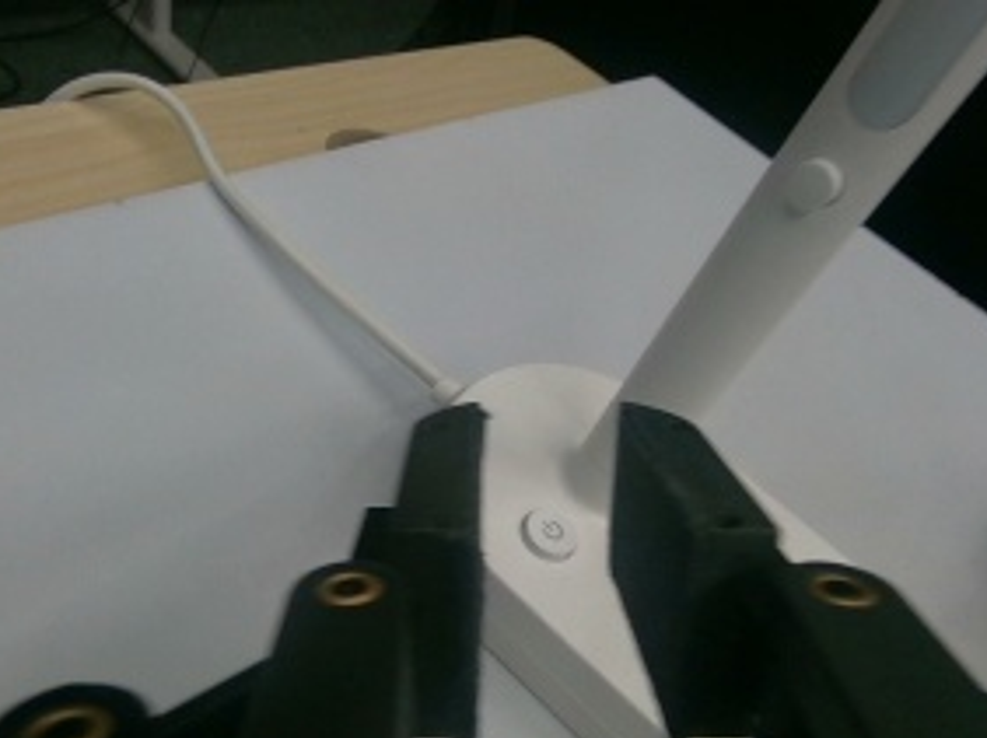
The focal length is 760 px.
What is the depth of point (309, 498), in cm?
23.0
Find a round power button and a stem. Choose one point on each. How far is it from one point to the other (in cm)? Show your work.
Round power button: at (547, 533), depth: about 20.8 cm
Stem: at (736, 299), depth: about 16.5 cm
Difference across the image: about 6.8 cm
Depth difference = 20.8 - 16.5 = 4.3 cm
Total distance = sqrt(difference across the image^2 + depth difference^2) = sqrt(6.8^2 + 4.3^2) = 8.0 cm
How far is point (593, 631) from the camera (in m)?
0.20
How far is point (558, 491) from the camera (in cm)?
22.2
